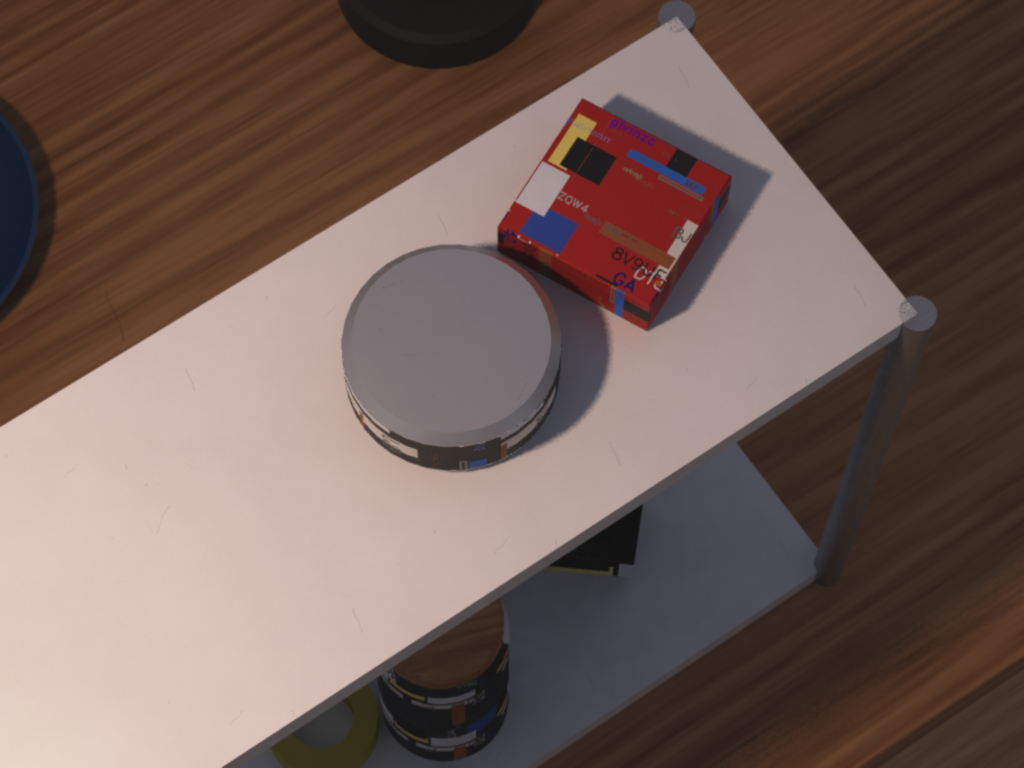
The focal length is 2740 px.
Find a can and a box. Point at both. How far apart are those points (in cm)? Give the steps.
Can: at (451, 357), depth ≈ 105.3 cm
Box: at (613, 214), depth ≈ 108.8 cm
Gap in the image plane ≈ 8.5 cm
Depth gap = 108.8 − 105.3 = 3.5 cm
Total distance = √(gap in the image plane² + depth gap²) = √(8.5² + 3.5²) = 9.2 cm
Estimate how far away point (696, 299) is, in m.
1.101
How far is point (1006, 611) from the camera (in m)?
1.395
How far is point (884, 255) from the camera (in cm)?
147.1
